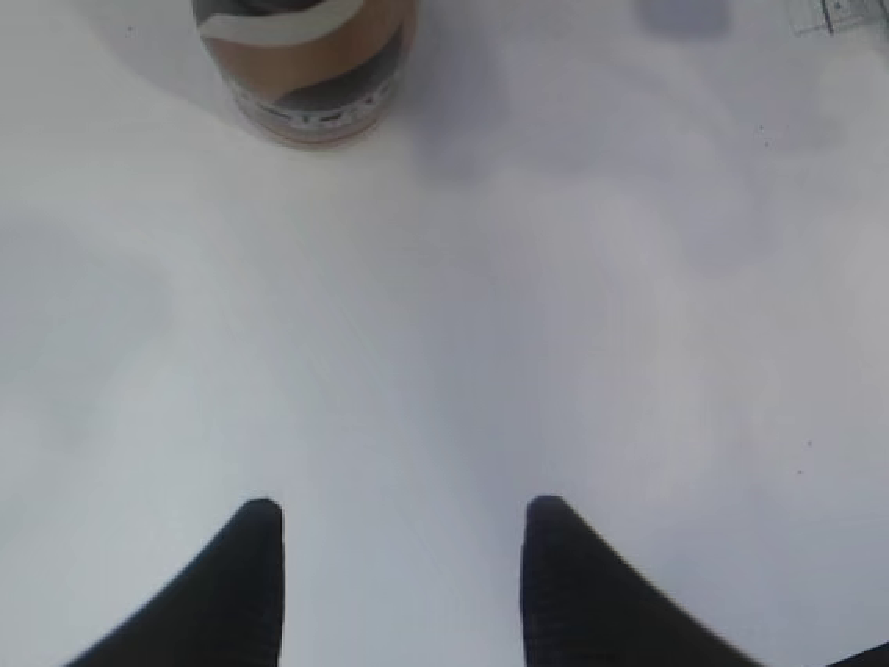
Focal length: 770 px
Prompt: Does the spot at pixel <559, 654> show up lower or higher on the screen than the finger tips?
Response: lower

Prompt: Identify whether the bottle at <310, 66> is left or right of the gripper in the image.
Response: left

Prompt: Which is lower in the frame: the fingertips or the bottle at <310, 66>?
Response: the fingertips

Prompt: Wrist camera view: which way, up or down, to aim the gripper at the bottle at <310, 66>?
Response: up

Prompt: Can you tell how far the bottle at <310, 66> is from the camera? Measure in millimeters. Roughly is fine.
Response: 185 mm

